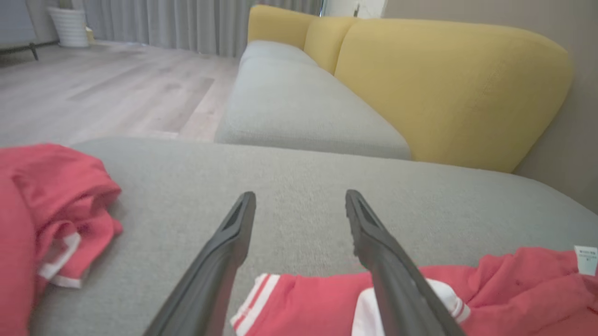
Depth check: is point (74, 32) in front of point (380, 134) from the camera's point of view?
no
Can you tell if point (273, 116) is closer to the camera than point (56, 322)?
no
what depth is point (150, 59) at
roughly 2383 mm
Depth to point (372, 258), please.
roughly 79 mm
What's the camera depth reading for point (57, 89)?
roughly 1370 mm
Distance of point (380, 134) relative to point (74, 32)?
roughly 3381 mm
